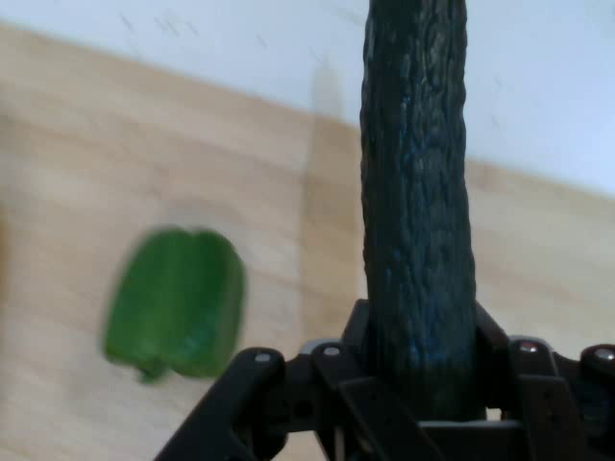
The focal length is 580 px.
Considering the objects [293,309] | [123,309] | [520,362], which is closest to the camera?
[520,362]

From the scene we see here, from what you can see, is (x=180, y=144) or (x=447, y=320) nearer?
(x=447, y=320)

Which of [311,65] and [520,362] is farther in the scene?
[311,65]

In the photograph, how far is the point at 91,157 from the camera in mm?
382

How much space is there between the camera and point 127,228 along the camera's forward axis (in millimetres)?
366

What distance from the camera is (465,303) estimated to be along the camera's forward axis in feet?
0.473

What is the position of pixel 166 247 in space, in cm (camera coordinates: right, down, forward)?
(-7.3, 0.9, 30.2)

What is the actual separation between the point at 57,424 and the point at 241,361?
24.5cm

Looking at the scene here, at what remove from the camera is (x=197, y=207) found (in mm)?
369

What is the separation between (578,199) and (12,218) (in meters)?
0.352

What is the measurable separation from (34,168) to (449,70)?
12.53 inches

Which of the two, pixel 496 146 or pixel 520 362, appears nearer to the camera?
pixel 520 362

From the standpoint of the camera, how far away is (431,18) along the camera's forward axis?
0.465ft

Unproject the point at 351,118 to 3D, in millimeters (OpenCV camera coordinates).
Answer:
(28, -74, 384)

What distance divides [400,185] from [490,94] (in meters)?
0.263

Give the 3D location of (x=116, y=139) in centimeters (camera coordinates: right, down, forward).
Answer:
(-12.6, -6.0, 38.6)

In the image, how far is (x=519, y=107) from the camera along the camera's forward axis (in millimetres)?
372

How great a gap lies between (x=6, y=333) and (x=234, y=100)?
0.202 metres

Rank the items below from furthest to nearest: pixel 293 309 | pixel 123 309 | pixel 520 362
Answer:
1. pixel 293 309
2. pixel 123 309
3. pixel 520 362

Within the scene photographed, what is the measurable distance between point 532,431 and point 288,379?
0.181 feet

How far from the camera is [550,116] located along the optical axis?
369 millimetres

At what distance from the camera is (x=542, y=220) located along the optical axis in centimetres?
35.7

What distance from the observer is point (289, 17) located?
1.335ft
